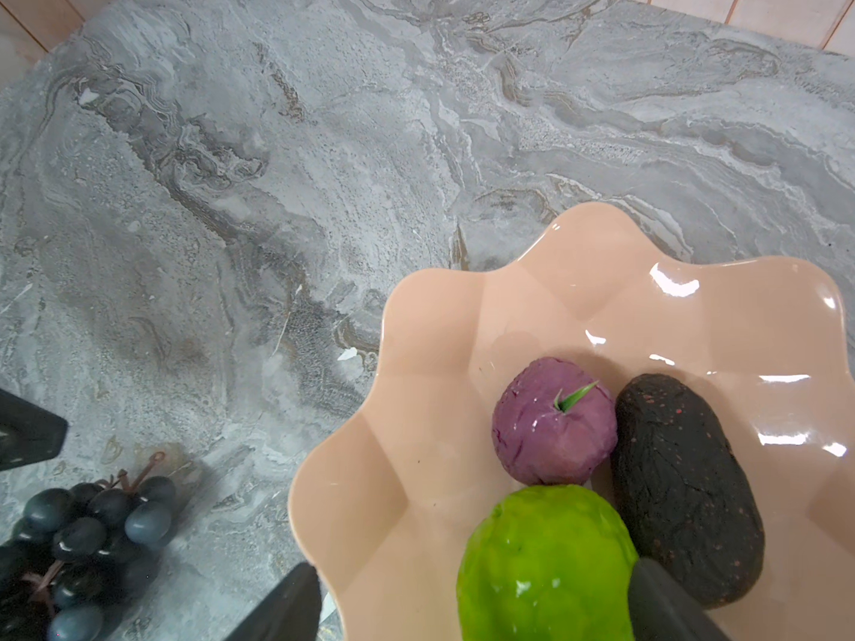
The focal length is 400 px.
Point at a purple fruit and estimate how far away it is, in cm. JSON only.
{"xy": [553, 419], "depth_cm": 16.8}
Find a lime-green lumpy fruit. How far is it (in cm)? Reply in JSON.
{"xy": [549, 557], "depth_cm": 13.2}
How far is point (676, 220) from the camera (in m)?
0.27
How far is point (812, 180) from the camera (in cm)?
26.6
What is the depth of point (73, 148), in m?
0.36
